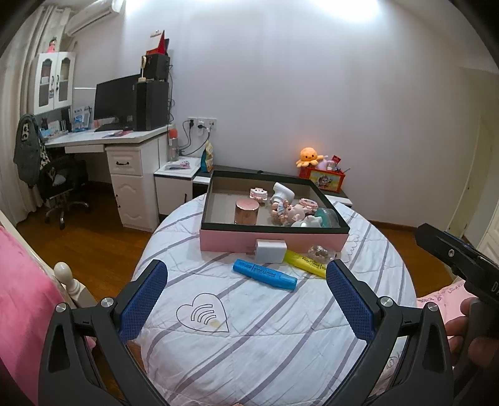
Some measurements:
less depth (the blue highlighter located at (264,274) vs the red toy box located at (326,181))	the blue highlighter
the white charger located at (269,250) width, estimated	2.0 inches
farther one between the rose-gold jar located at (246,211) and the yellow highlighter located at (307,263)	the rose-gold jar
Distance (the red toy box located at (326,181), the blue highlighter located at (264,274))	49.8 inches
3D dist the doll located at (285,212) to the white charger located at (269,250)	4.6 inches
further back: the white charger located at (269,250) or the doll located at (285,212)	the doll
